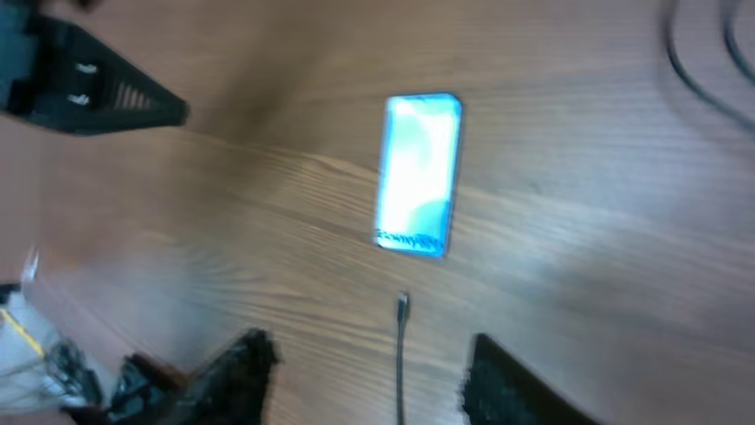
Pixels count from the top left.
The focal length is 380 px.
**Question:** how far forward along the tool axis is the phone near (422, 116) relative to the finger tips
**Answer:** roughly 32.1 cm

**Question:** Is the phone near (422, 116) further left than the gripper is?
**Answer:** no

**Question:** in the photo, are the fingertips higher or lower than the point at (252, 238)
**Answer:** lower

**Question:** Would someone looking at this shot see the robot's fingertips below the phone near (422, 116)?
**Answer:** yes

